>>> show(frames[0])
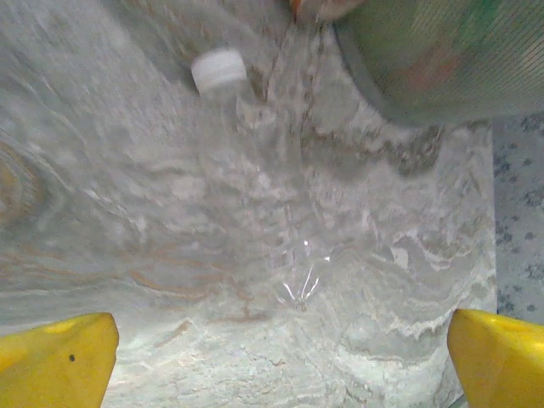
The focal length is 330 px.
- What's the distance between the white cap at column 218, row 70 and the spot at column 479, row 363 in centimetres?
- Around 18.2 centimeters.
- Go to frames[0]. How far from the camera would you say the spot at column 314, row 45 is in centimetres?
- Around 27.4 centimeters.
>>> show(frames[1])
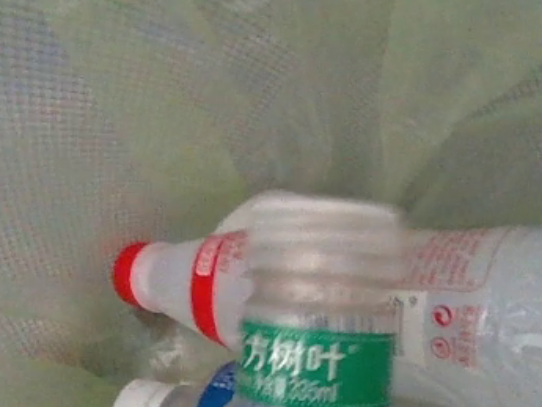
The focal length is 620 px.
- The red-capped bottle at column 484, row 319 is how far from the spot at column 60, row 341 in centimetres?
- Around 18.8 centimeters.
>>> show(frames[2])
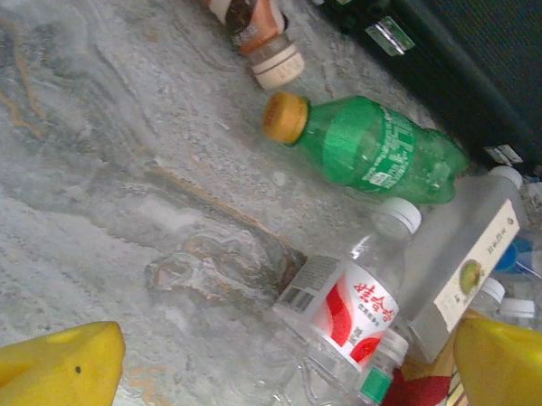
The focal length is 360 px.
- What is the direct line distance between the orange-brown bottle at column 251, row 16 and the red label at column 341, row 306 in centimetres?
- Around 17.7 centimeters.
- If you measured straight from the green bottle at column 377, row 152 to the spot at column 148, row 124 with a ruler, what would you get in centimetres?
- Around 14.0 centimeters.
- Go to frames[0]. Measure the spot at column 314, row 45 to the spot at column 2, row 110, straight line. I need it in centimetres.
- Around 21.7 centimeters.
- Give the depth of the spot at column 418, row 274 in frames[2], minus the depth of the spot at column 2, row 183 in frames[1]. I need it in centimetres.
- 5.6 centimeters.
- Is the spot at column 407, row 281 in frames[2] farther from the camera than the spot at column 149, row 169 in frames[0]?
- Yep.
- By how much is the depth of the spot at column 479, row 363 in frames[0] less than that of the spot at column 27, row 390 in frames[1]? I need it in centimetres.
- 16.5 centimeters.
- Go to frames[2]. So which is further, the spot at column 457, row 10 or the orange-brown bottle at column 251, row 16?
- The spot at column 457, row 10.
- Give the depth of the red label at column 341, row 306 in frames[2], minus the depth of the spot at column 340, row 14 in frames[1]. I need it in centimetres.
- 4.7 centimeters.
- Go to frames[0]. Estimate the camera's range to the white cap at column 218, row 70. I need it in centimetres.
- Around 19.3 centimeters.
